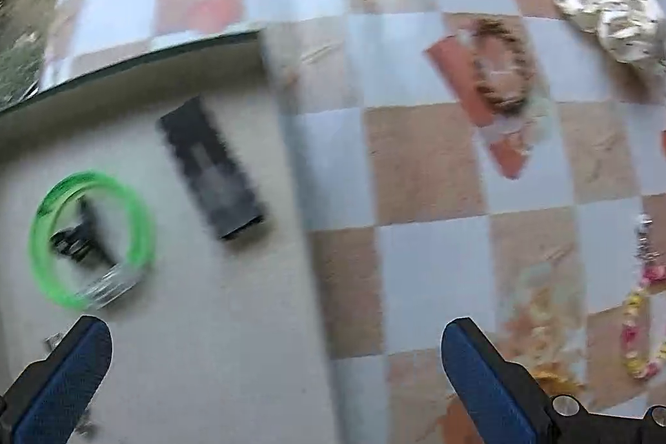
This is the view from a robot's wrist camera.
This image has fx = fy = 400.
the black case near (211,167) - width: 29 mm.
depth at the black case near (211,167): 206 mm.
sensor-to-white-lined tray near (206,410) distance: 189 mm.
